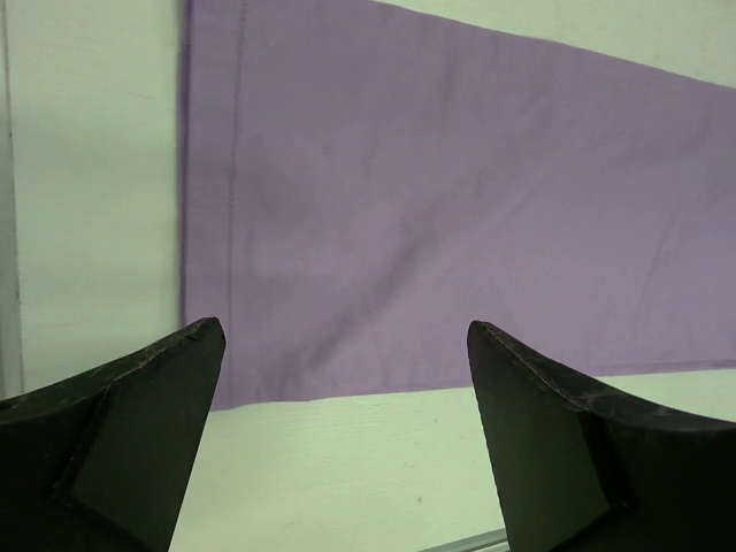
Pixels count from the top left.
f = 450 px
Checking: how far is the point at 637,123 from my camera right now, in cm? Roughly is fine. Depth: 29 cm.
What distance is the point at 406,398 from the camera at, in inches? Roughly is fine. The camera is 11 in from the point at 406,398.
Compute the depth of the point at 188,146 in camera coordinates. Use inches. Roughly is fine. 7 in, roughly.
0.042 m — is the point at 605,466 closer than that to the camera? no
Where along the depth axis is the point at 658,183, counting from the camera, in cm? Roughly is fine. Close to 31 cm.
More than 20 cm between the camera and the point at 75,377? no
